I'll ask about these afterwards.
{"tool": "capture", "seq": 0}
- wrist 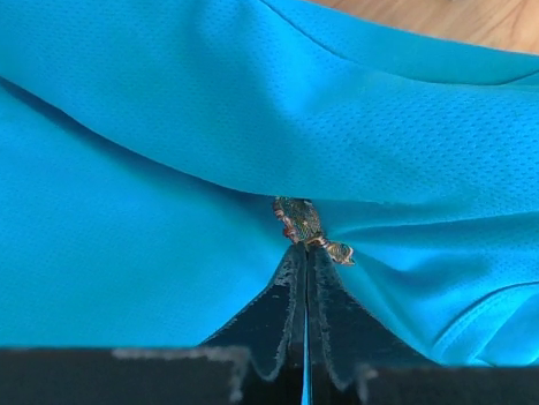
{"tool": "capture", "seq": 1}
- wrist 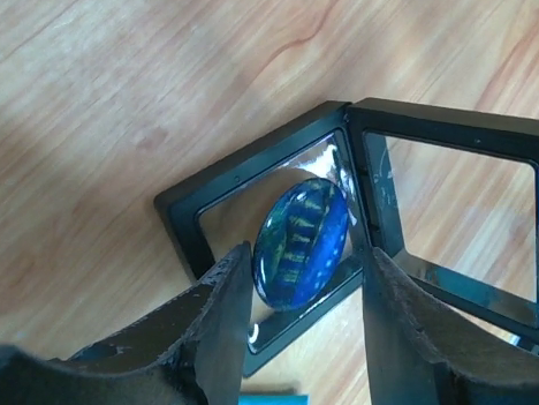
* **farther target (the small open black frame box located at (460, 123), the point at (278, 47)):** The point at (278, 47).
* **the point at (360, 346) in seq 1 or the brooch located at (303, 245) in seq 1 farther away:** The point at (360, 346) in seq 1.
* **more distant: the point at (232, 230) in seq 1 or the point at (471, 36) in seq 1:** The point at (471, 36) in seq 1.
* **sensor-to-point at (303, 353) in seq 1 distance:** 7.6 inches.
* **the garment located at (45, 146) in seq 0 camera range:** 6.6 inches.
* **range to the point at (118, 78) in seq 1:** 4.9 inches.
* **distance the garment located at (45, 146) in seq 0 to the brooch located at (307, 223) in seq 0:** 3.5 inches.
